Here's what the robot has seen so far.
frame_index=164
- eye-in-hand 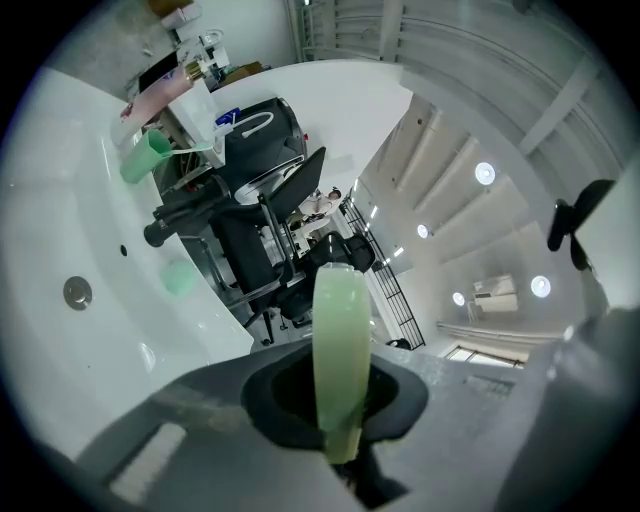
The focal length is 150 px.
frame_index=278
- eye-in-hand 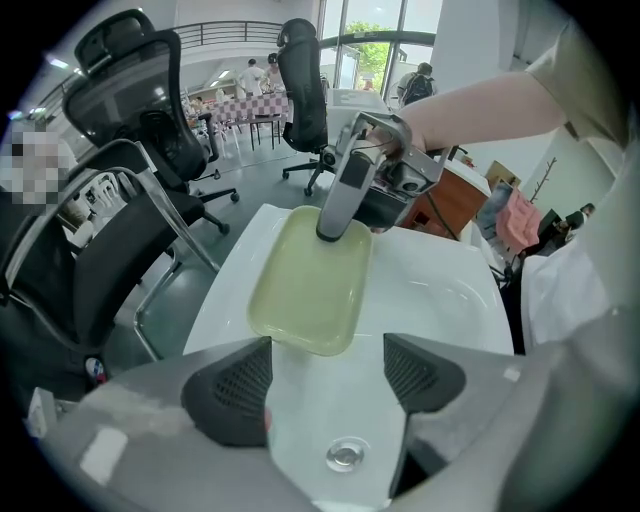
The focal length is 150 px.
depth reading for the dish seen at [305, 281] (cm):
12.3
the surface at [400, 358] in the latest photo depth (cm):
6.8
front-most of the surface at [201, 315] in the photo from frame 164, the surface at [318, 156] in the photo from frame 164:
surface at [201, 315] in the photo from frame 164
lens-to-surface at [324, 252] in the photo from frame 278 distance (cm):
12.9
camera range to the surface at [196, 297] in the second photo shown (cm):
56.5
